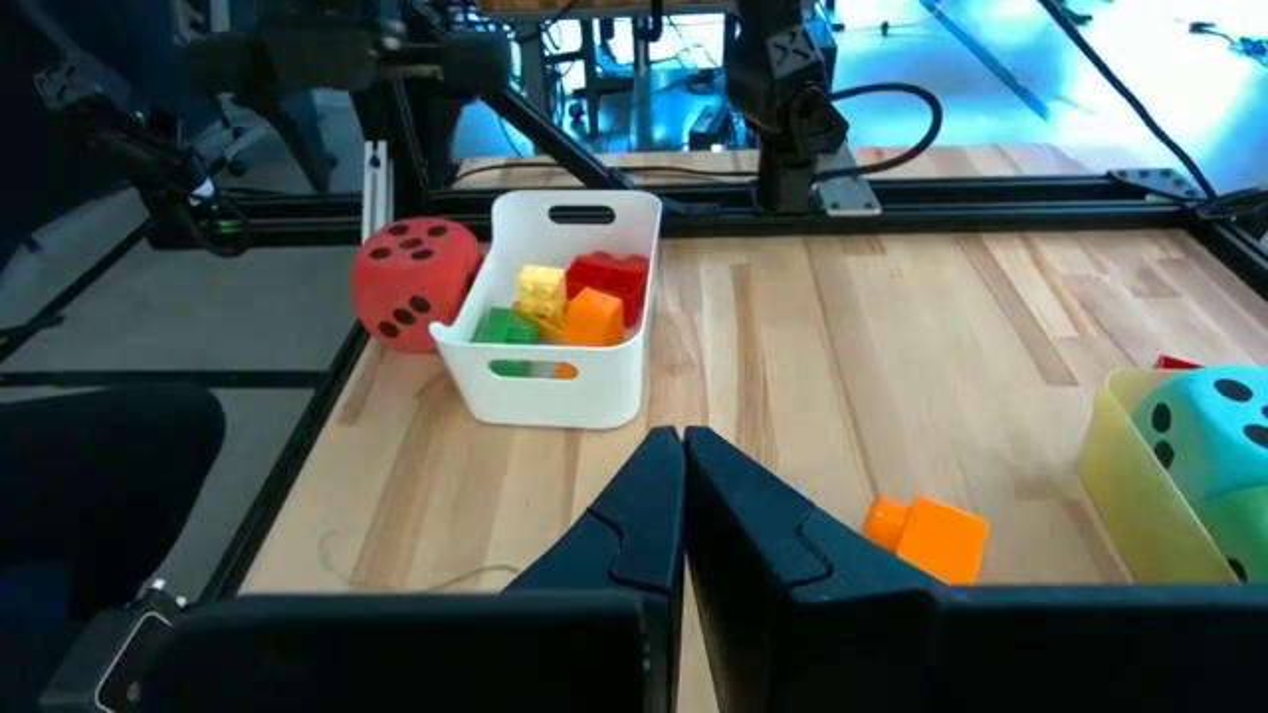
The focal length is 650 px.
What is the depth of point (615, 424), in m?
0.434
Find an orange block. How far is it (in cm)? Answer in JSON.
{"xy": [926, 531], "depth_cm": 33.7}
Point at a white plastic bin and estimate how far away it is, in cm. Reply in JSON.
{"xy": [597, 399], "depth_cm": 41.8}
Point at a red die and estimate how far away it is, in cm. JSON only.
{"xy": [417, 266], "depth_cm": 46.4}
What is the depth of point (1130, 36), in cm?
340.9
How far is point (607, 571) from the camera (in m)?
0.061
